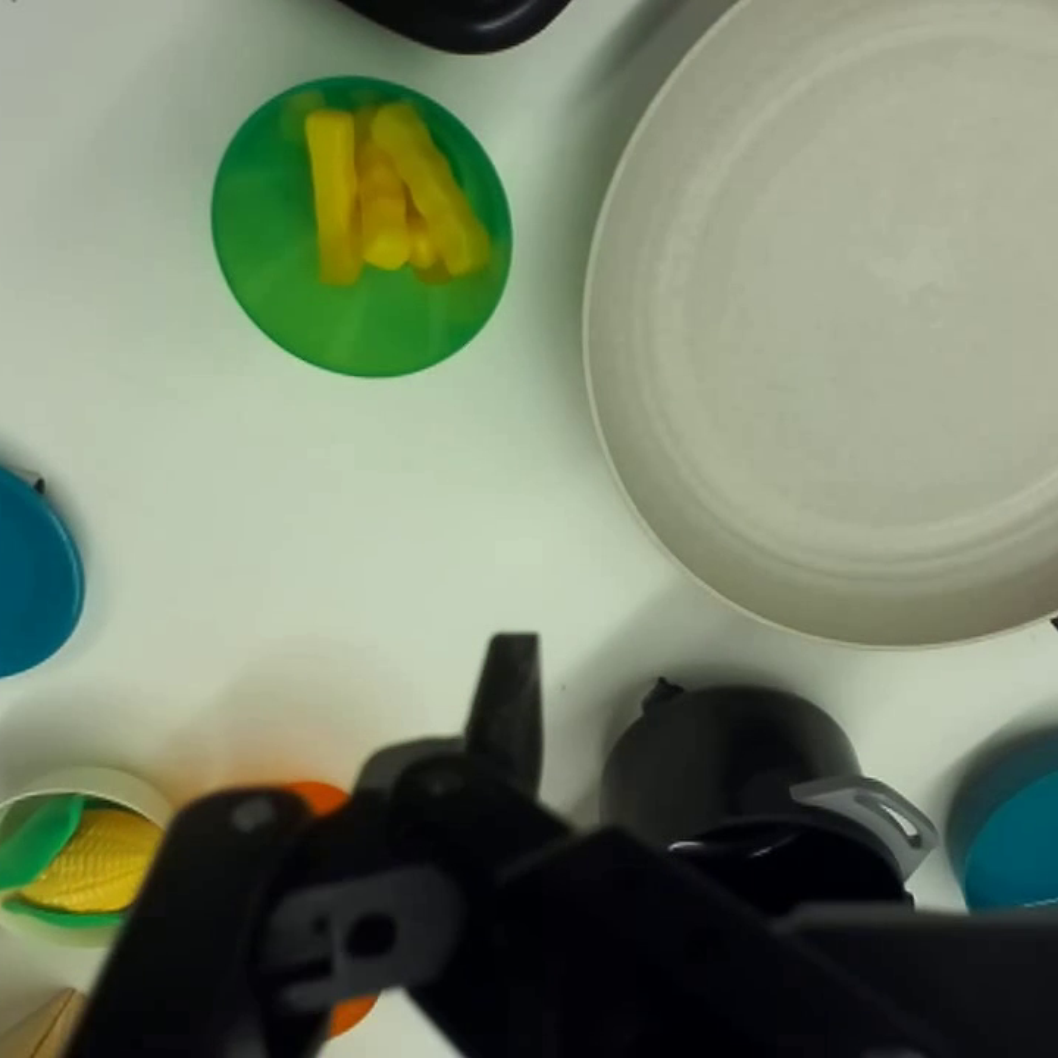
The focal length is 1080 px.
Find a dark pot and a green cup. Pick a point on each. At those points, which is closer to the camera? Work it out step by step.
Dark pot: pixel (701, 751), depth ~ 39.3 cm
Green cup: pixel (306, 301), depth ~ 30.7 cm
Depths: 30.7 < 39.3
Answer: green cup
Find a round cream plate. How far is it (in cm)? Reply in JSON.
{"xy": [935, 294], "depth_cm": 38.0}
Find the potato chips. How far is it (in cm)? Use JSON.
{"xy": [385, 190], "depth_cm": 31.0}
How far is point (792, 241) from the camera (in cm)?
36.7
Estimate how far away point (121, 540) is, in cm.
40.1
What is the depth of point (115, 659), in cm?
42.1
